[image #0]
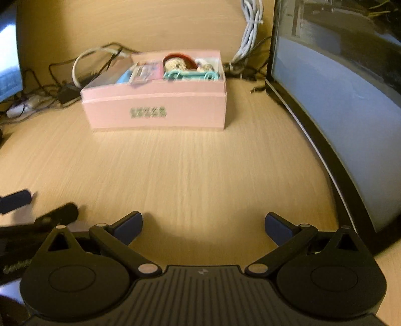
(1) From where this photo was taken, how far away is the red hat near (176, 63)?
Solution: 26.4 cm
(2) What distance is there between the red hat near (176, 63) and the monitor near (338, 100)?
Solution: 23.6 cm
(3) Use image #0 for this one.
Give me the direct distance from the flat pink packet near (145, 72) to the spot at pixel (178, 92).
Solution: 6.8 cm
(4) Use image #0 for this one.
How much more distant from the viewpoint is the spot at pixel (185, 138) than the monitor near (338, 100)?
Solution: 7.5 cm
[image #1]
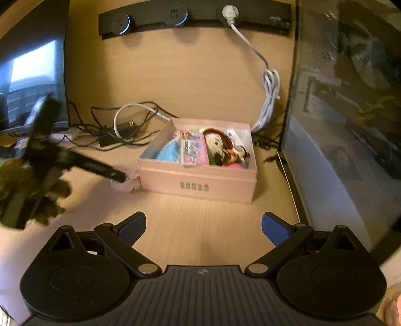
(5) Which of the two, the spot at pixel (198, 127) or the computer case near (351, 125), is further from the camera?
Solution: The spot at pixel (198, 127)
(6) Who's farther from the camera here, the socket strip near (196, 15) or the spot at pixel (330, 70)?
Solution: The socket strip near (196, 15)
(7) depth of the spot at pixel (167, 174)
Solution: 30.8 cm
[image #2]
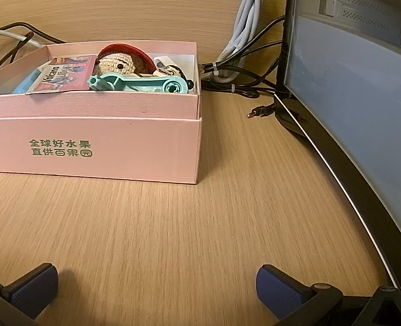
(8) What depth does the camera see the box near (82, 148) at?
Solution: 19.7 cm
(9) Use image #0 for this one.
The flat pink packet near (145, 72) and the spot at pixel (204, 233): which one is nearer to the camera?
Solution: The spot at pixel (204, 233)
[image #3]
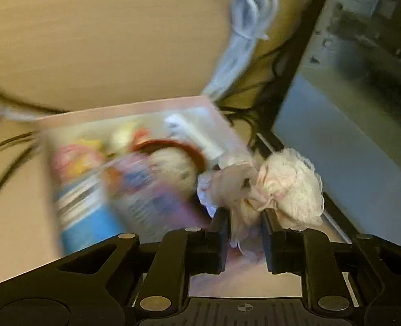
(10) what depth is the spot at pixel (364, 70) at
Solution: 24.0 cm
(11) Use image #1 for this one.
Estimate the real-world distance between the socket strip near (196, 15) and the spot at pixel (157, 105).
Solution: 25.0 cm
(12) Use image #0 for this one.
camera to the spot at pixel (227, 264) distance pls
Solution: 12.7 cm
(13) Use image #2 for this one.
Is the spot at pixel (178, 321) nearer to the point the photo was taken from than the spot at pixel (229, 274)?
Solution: Yes
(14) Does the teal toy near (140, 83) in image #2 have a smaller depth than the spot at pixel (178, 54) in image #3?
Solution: Yes
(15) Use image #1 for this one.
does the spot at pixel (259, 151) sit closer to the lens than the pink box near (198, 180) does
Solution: No
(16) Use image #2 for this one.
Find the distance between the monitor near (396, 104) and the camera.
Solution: 15.6 cm
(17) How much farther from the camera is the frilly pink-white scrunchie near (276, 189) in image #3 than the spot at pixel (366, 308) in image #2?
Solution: 7.7 cm
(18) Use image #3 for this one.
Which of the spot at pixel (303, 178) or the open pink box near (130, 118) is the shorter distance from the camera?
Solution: The spot at pixel (303, 178)
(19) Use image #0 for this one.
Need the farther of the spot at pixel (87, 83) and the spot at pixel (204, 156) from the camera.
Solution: The spot at pixel (87, 83)
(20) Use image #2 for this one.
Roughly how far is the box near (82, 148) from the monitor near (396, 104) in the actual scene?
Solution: 20.3 cm
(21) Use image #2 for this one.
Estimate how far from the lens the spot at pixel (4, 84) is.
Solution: 24.3 cm
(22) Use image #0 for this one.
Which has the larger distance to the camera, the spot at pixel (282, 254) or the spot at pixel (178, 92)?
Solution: The spot at pixel (178, 92)
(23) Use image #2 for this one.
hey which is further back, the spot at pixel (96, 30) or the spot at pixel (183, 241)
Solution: The spot at pixel (96, 30)
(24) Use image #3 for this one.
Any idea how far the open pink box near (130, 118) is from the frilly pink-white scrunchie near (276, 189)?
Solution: 18.9 cm
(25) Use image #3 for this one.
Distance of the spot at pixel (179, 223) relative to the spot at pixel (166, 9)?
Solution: 20.5 cm
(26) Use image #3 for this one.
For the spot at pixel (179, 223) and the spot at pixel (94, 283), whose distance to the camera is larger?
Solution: The spot at pixel (179, 223)
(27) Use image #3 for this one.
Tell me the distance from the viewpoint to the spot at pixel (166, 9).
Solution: 27.7 cm
